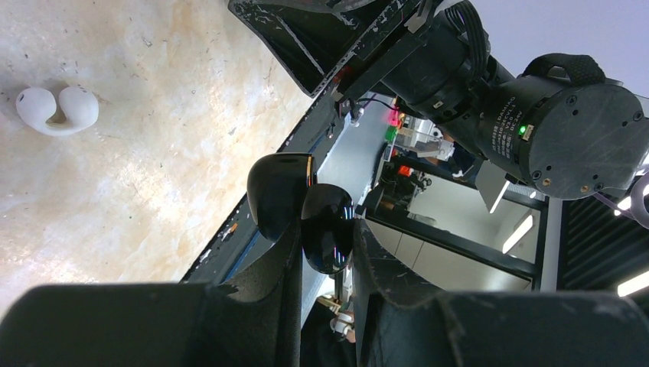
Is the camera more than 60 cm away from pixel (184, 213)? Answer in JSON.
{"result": false}

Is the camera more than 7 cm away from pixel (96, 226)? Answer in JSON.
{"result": true}

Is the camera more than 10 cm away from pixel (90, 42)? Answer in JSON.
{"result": true}

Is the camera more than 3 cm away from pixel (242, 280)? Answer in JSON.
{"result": true}

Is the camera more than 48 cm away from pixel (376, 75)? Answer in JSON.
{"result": false}

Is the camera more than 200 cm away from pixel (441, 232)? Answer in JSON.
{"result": true}

